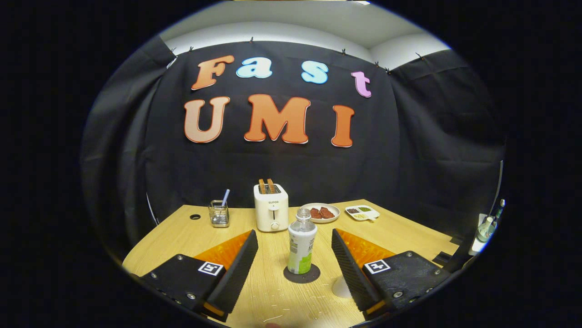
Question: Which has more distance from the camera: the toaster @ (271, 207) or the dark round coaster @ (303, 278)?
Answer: toaster

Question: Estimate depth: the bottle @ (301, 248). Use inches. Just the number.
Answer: 9.5

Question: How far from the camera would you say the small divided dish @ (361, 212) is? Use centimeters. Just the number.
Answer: 62.9

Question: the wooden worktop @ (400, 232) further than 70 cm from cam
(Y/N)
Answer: N

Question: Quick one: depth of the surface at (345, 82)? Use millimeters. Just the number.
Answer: 829

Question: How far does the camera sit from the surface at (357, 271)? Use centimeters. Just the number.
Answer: 6.5

